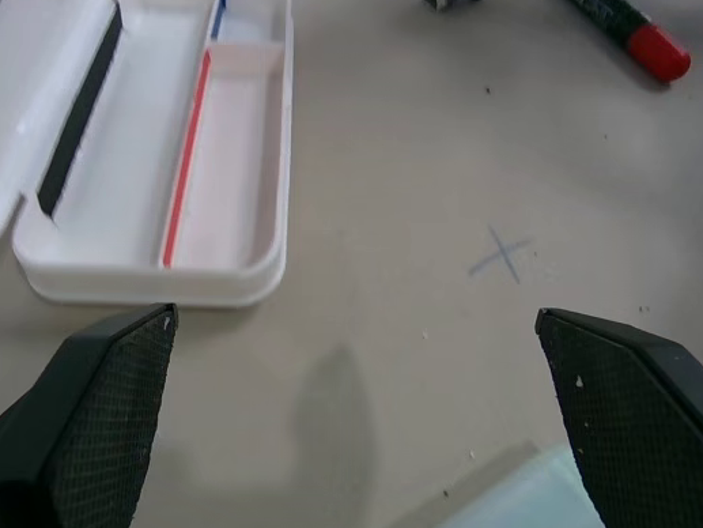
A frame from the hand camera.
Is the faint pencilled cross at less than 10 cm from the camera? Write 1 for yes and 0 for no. 0
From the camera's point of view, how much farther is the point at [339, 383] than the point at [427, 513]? About 2.2 cm.
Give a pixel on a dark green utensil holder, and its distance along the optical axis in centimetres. I'd need a view that shows the dark green utensil holder, and this one doesn't.
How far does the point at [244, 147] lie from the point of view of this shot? Its depth is about 21.9 cm.
